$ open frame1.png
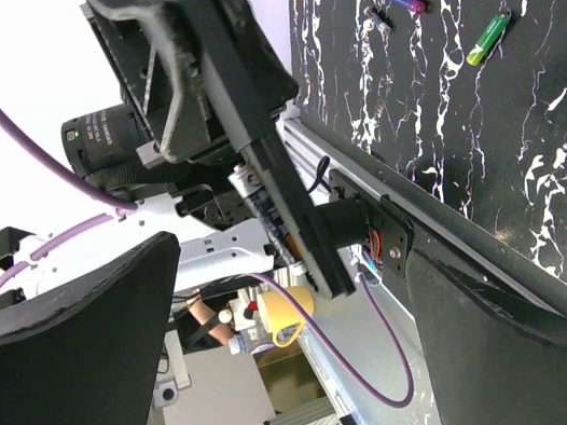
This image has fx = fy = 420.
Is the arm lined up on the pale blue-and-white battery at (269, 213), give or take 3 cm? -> Yes.
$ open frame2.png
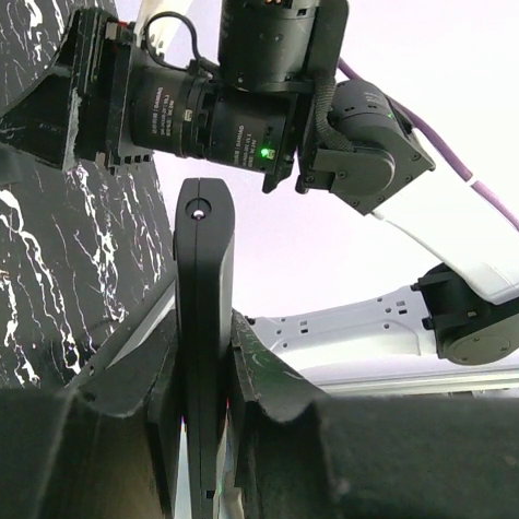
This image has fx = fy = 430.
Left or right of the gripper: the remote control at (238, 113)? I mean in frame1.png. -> Left.
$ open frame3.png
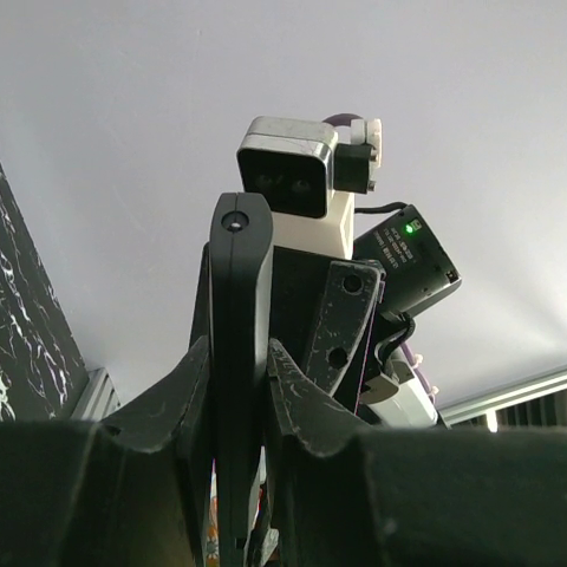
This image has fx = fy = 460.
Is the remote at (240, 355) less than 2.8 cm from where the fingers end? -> No.
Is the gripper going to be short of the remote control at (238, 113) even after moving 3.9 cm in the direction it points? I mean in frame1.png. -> No.
